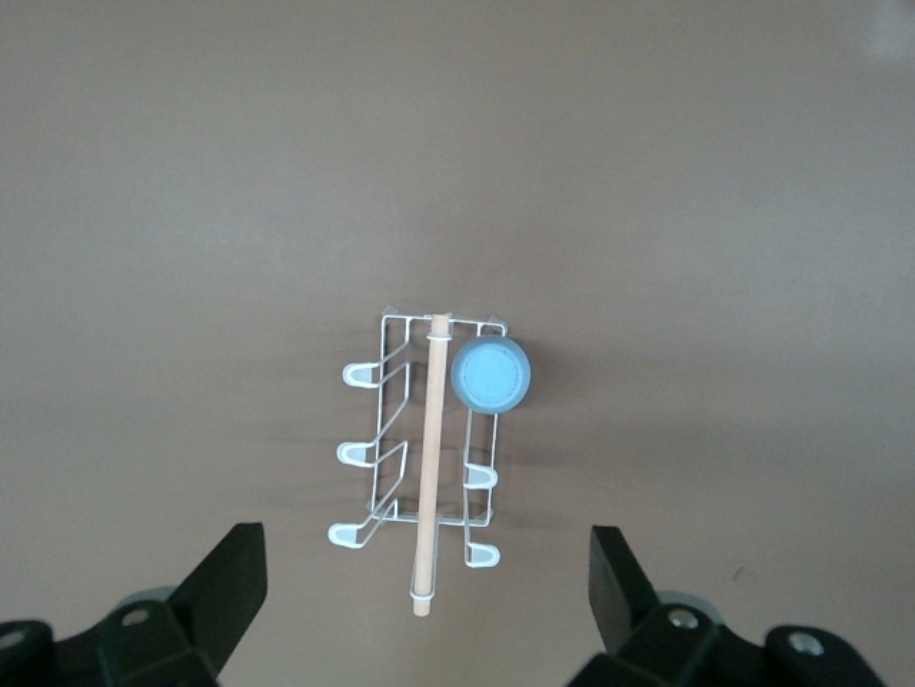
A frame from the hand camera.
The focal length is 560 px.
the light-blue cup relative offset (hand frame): 3.4 centimetres right; 1.9 centimetres up; 29.2 centimetres forward
